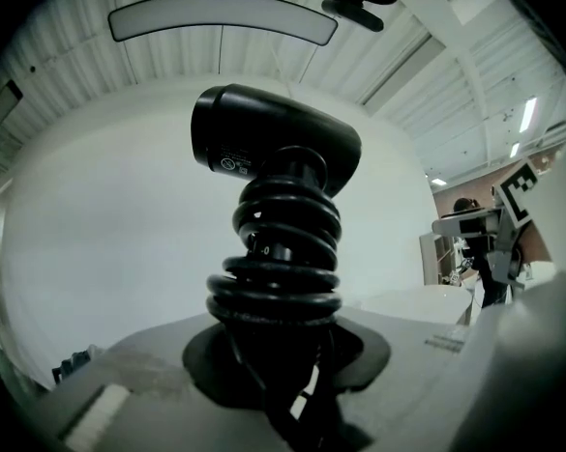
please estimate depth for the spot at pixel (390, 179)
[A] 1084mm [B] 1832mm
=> A
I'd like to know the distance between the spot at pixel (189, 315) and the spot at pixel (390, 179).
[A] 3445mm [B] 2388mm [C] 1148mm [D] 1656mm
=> D
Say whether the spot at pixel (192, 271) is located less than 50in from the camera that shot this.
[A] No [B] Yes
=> B
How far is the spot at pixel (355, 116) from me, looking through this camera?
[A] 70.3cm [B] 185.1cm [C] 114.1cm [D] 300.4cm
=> C
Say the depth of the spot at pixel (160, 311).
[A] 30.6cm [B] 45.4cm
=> B
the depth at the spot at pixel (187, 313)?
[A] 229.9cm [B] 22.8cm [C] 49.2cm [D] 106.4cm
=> C
